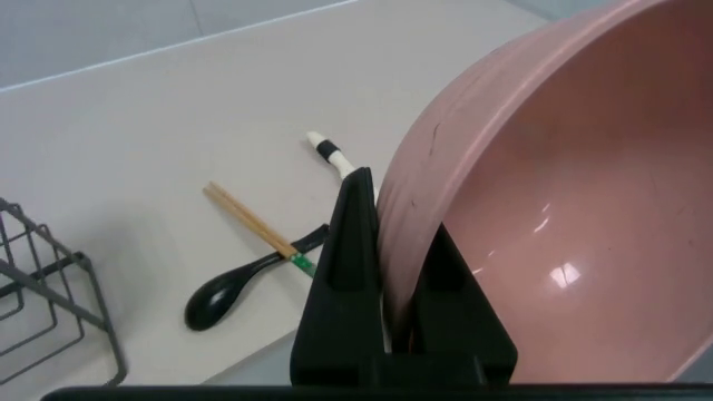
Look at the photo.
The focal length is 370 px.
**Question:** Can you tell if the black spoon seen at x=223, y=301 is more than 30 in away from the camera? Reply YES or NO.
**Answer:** NO.

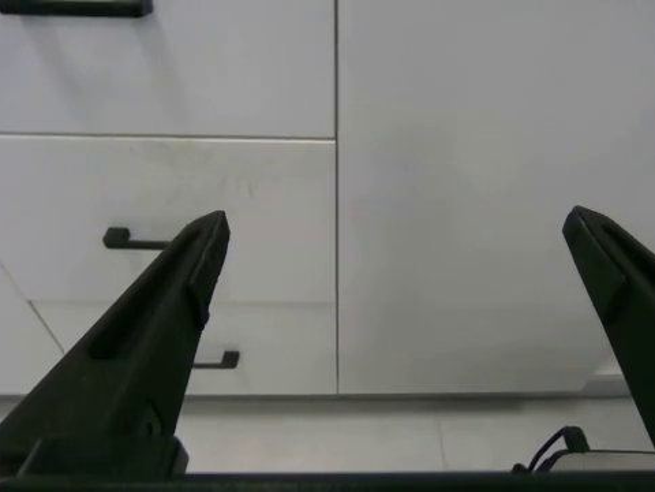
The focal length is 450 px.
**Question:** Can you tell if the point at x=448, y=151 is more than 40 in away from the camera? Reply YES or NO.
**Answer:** NO.

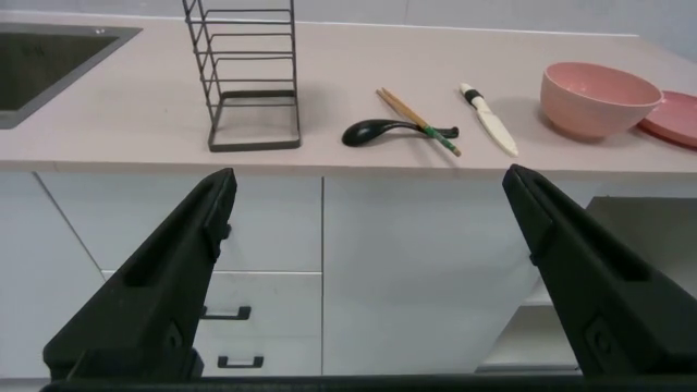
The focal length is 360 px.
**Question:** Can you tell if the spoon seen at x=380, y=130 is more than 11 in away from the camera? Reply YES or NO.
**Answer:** YES.

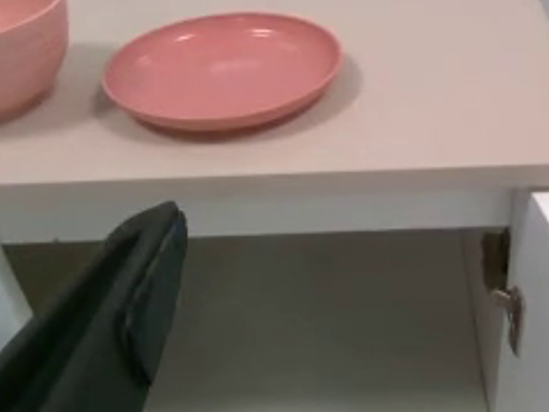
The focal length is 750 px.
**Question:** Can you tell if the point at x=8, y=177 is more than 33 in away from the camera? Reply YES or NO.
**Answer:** NO.

